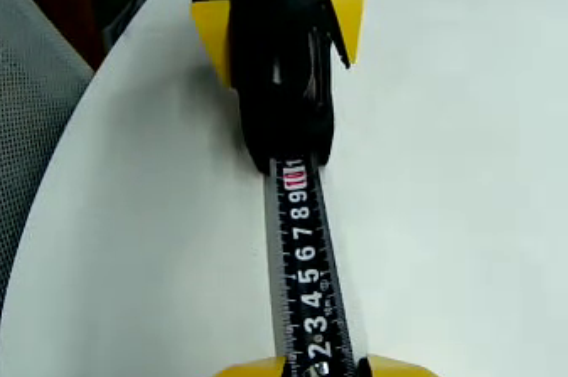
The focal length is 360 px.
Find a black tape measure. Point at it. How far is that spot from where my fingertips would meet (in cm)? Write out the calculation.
Where the fingertips would meet: at (326, 355), depth ≈ 12.5 cm
Black tape measure: at (312, 307), depth ≈ 12.8 cm
Forward = object depth − fingertip depth = 12.8 − 12.5 = 0.3 cm
Right of the fingertips ≈ -0.5 cm
Down from the fingertips ≈ -1.9 cm
Total distance = √(forward² + right² + down²) = √(0.3² + (-0.5)² + (-1.9)²) = 2.0 cm
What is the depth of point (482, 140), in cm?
19.8
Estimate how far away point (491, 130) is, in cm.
20.3
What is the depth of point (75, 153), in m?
0.203
